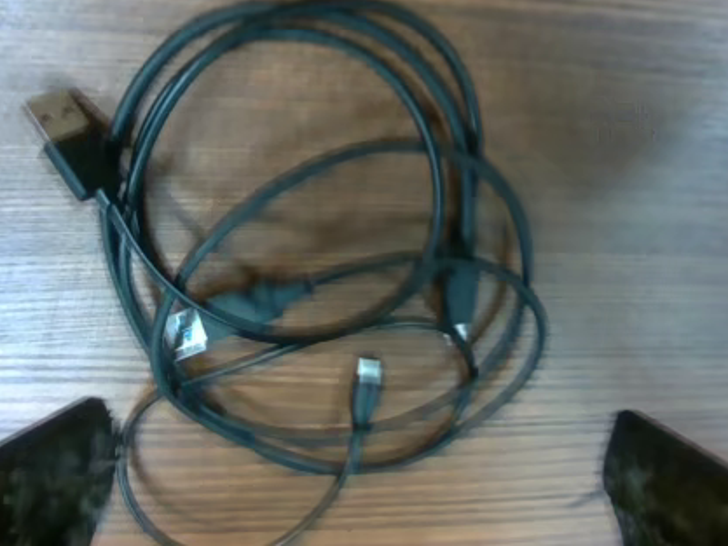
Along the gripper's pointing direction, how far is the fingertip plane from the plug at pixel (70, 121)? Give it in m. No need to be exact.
approx. 0.08m

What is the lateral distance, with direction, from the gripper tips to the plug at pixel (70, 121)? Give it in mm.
left: 81mm

